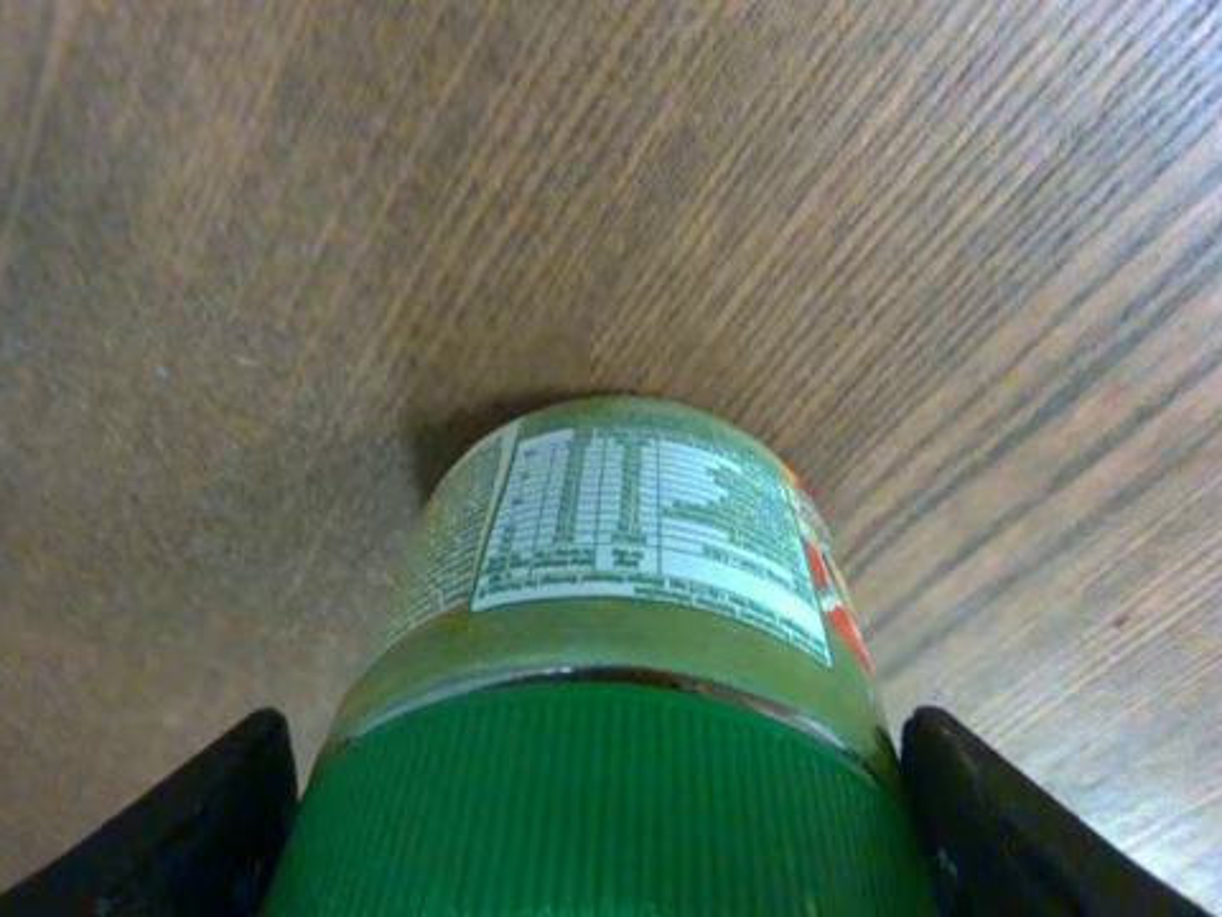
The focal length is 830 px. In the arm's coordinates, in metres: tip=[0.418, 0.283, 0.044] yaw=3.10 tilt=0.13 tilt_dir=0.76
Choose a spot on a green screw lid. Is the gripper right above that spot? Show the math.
Green screw lid: pixel (591, 803)
Spot straight below the gripper: (610, 523)
Offset right in the picture ~ 0.003 m
Offset up in the picture ~ 0.022 m (measured parallel to the ground, though from here the point appears below the landing spot)
Picture right, in the arm's axes = (cos(yaw), sin(yaw)) = (cos(3.10), sin(3.10)) = (-0.999, 0.042)
Picture up, in the arm's axes = (-sin(yaw), cos(yaw)) = (-0.042, -0.999)
Move = offset right * picture right + offset up * picture up = 0.003 * (-0.999, 0.042) + 0.022 * (-0.042, -0.999) = (-0.004, -0.022) m
New position = tip + move = (0.418, 0.283) + (-0.004, -0.022) = (0.414, 0.261) m
Length of the move = sqrt((-0.004)**2 + (-0.022)**2) = 0.022 m
Lined up (within 0.02 m)? 0.022 >= 0.02, so no
